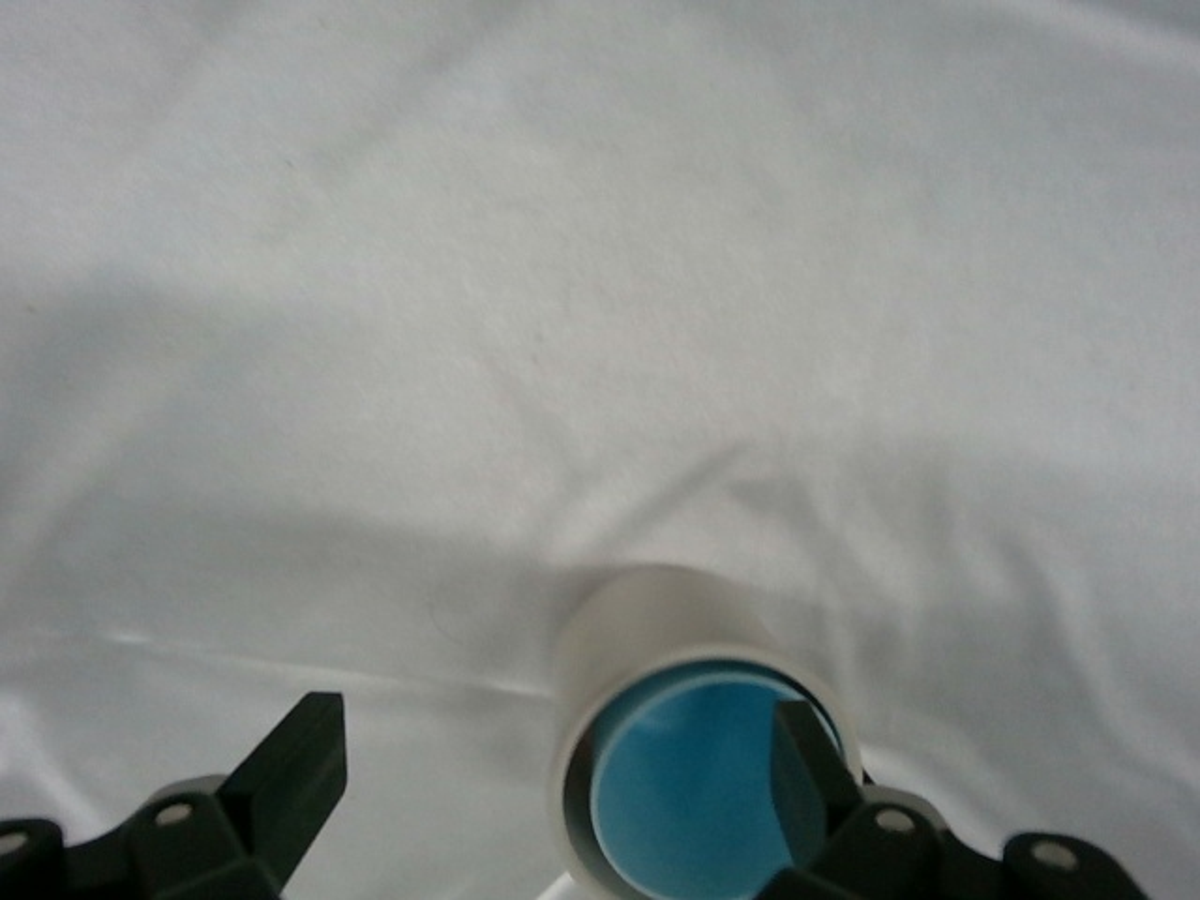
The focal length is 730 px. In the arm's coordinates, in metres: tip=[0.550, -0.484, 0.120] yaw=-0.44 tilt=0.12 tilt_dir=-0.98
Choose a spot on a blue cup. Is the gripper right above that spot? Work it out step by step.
Blue cup: at (685, 824)
Spot straight below the gripper: (547, 572)
Error right in the image ≈ 0.036 m
Error up in the image ≈ -0.051 m
Image right, in the arm's axes = (cos(yaw), sin(yaw)) = (cos(-0.44), sin(-0.44)) = (0.905, -0.426)
Image up, in the arm's axes = (-sin(yaw), cos(yaw)) = (0.426, 0.905)
Move = error right * image right + error up * image up = 0.036 * (0.905, -0.426) + (-0.051) * (0.426, 0.905) = (0.011, -0.061) m
Goal = tip + move = (0.550, -0.484) + (0.011, -0.061) = (0.561, -0.545) m
Length of the move = sqrt(0.011^2 + (-0.061)^2) = 0.062 m
Lined up (within 0.02 m)? 0.062 >= 0.02, so no
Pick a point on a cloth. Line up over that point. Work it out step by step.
Cloth: at (419, 317)
Spot straight below the gripper: (547, 572)
Error right in the image ≈ -0.044 m
Error up in the image ≈ 0.098 m
Image right, in the arm's axes = (cos(yaw), sin(yaw)) = (cos(-0.44), sin(-0.44)) = (0.905, -0.426)
Image up, in the arm's axes = (-sin(yaw), cos(yaw)) = (0.426, 0.905)
Move = error right * image right + error up * image up = -0.044 * (0.905, -0.426) + 0.098 * (0.426, 0.905) = (0.002, 0.107) m
Goal = tip + move = (0.550, -0.484) + (0.002, 0.107) = (0.552, -0.377) m
Length of the move = sqrt(0.002^2 + 0.107^2) = 0.107 m
Lined up already (within 0.02 m)? 0.107 >= 0.02, so no
